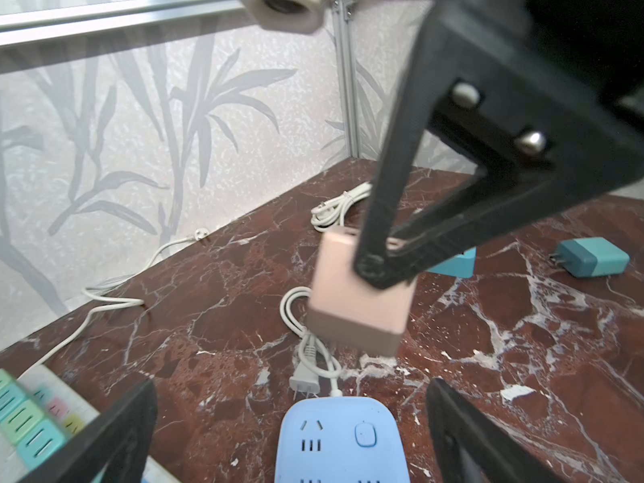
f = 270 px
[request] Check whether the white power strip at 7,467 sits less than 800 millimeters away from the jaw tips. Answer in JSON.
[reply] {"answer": true}
